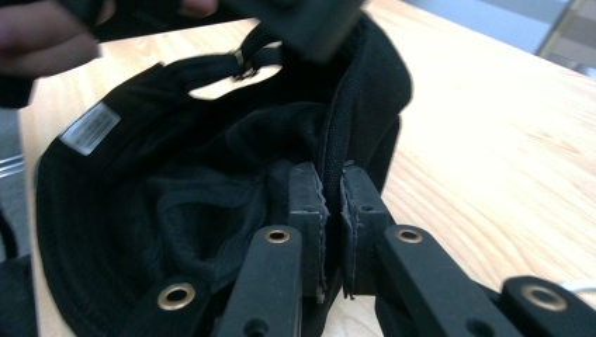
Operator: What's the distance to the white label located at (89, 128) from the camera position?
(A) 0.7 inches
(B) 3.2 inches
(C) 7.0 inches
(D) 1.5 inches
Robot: (C) 7.0 inches
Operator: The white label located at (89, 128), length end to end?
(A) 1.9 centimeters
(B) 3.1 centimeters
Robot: (B) 3.1 centimeters
